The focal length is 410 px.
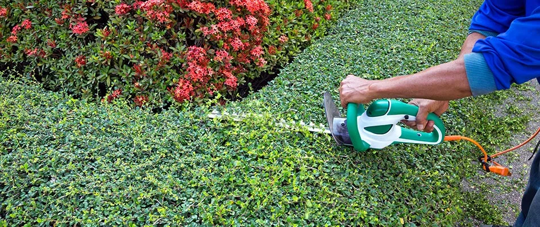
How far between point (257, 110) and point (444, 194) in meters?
1.23

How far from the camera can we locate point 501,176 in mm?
3182

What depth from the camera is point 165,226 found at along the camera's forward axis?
1764 millimetres

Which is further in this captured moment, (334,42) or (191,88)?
(334,42)

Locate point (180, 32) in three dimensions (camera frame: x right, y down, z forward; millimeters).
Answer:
(-637, -580, 2896)

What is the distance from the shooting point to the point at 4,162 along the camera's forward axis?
2.07 meters

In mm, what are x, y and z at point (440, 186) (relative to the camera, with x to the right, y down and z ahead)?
(1011, 436, 2410)

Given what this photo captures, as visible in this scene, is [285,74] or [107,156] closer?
[107,156]

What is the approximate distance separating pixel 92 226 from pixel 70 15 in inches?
71.1

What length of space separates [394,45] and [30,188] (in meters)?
3.03

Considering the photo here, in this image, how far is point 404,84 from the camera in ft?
5.68

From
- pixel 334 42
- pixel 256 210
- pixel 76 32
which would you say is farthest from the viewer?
pixel 334 42

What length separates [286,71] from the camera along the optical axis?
3.29 m

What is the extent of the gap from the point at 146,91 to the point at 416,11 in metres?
3.19

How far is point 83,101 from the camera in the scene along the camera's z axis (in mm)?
2684

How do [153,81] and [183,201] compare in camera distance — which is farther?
[153,81]

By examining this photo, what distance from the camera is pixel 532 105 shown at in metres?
4.21

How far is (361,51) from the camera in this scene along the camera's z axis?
11.7 ft

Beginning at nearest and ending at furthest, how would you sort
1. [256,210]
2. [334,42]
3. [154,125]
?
[256,210] < [154,125] < [334,42]

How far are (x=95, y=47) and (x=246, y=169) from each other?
1572 mm

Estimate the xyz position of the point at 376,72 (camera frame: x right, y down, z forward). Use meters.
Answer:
(0.83, -0.32, 3.19)

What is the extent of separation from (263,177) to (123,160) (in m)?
0.75

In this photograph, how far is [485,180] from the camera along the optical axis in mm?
3098
